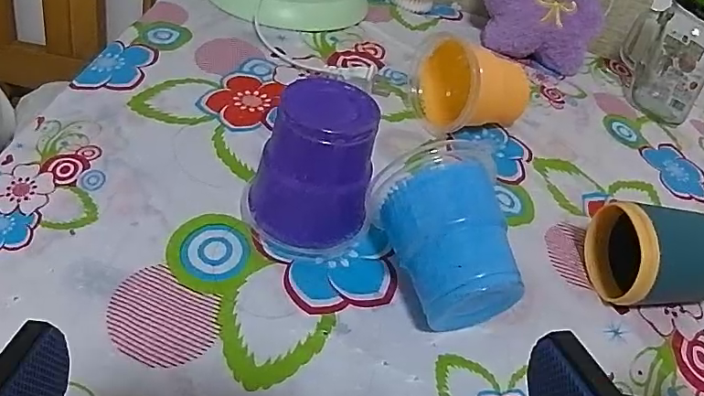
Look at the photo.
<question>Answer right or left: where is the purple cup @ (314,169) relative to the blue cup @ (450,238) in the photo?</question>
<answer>Left.</answer>
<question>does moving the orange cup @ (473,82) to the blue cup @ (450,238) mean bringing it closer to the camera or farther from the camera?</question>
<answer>Closer.</answer>
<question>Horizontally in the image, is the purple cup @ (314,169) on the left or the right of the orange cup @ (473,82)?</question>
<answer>Left.</answer>
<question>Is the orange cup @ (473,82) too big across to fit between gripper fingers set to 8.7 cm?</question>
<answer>No.</answer>
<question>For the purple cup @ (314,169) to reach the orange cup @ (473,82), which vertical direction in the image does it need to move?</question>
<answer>Up.</answer>
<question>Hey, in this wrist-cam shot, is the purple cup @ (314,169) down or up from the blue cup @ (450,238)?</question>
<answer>Up.</answer>
